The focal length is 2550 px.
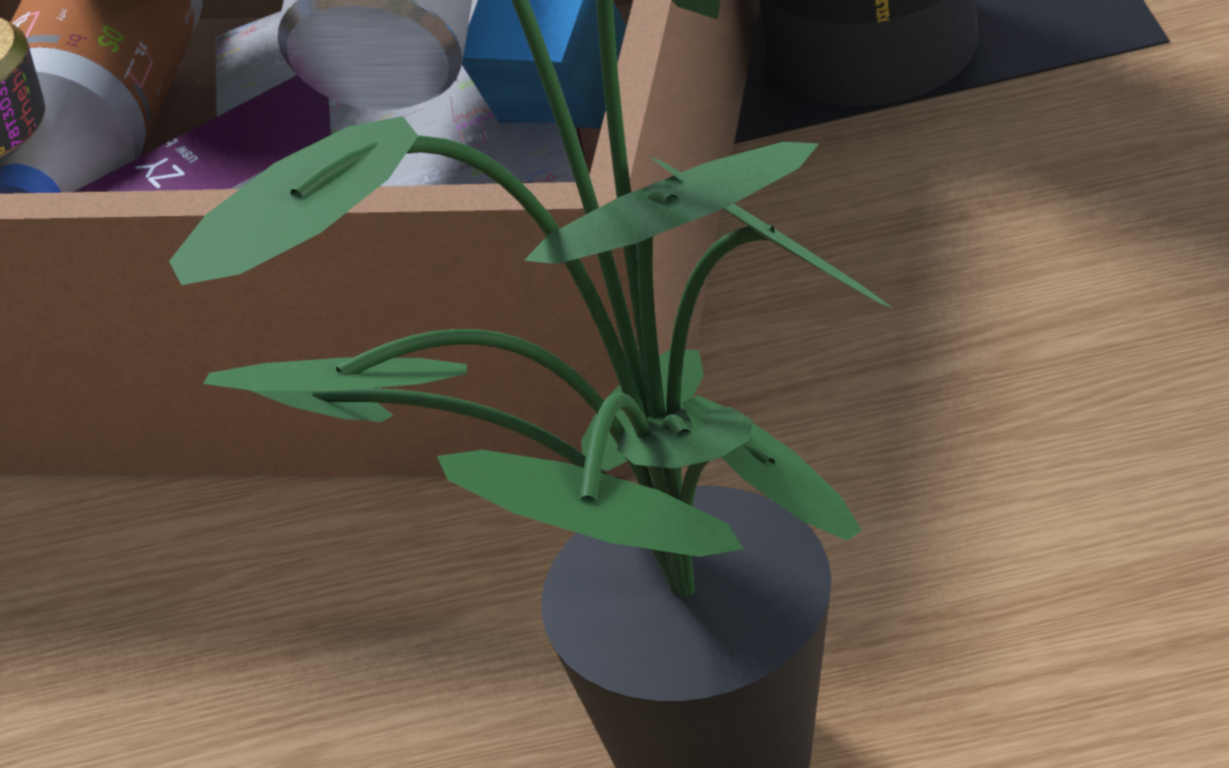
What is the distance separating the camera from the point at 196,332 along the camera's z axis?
2.865 ft

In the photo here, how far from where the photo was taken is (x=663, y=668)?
0.721 m

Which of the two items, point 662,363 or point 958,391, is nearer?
point 662,363

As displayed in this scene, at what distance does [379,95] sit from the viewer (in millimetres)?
922

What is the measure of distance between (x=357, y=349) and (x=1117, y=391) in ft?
0.865

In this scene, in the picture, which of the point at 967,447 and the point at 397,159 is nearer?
the point at 397,159

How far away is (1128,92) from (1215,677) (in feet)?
1.002

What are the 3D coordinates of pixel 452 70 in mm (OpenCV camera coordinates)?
(-58, -112, 908)

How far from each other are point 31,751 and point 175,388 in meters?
0.137

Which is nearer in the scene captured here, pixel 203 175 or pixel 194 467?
pixel 194 467

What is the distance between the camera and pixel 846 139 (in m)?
1.017

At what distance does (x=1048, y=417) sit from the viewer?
0.884 meters

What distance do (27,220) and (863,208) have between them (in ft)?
1.053

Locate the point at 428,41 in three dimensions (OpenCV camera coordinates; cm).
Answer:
(-6.5, -12.0, 89.3)

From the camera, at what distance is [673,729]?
2.377 ft

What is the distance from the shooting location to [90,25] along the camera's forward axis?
3.309ft

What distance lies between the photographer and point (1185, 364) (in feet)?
2.932
